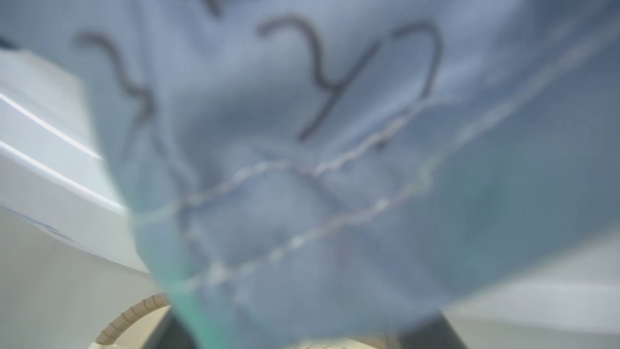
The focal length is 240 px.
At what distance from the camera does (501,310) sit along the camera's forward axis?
0.355ft

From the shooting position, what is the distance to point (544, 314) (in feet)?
0.330

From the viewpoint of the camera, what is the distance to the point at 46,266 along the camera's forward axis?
0.301 m

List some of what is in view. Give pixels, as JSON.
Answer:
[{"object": "blue fabric", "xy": [310, 170]}]

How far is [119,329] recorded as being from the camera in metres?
0.172

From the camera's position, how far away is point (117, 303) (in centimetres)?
29.3
